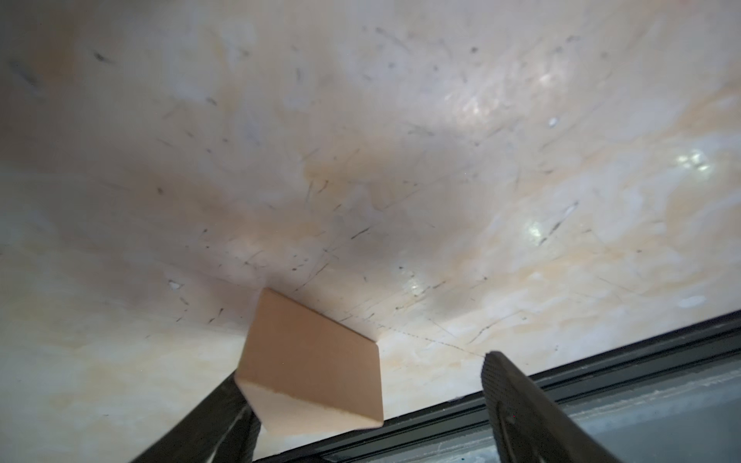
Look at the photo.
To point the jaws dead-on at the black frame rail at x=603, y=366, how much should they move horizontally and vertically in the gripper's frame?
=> Right 13.1 cm, down 4.7 cm
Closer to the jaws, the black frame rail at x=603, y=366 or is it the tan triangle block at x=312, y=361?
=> The tan triangle block
